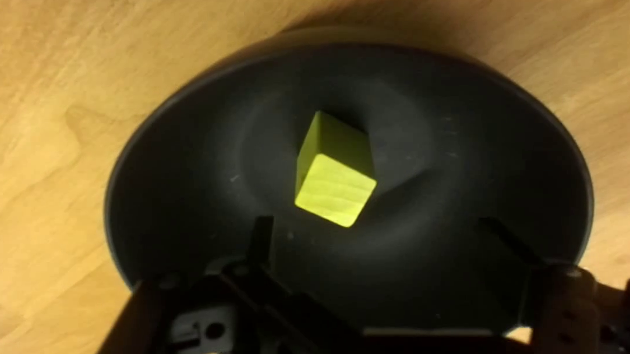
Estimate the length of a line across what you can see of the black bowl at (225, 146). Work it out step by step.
True span ≈ 14.8 cm
Opposite edges: (133, 136), (591, 219)
Span in the image = sqrt((591 - 133)^2 + (219 - 136)^2) = 465 px
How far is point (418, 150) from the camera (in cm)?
20.2
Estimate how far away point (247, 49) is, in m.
0.128
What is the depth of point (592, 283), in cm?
11.4
